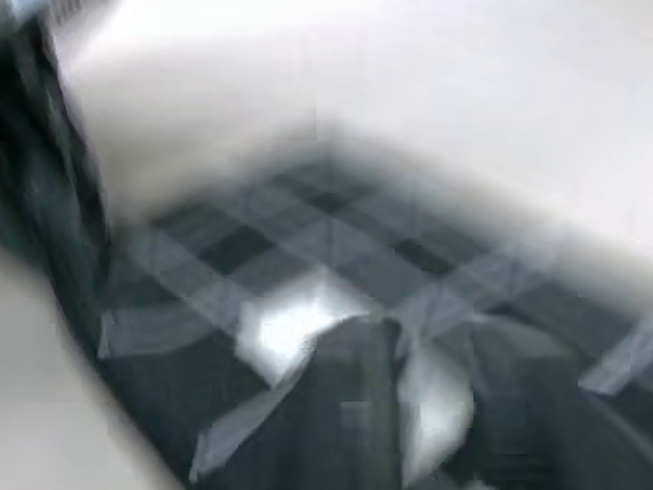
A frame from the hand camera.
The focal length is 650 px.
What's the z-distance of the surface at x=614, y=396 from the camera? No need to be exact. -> approx. 139 mm
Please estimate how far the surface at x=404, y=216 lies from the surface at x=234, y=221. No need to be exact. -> approx. 59 mm
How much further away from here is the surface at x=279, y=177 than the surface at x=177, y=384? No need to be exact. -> approx. 101 mm
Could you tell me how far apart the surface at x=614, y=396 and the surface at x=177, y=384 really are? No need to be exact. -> approx. 101 mm
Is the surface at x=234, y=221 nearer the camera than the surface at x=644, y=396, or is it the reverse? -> the surface at x=644, y=396
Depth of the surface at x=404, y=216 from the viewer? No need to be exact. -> approx. 223 mm
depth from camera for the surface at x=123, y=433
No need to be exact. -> approx. 171 mm
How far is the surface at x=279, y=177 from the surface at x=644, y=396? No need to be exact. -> approx. 159 mm
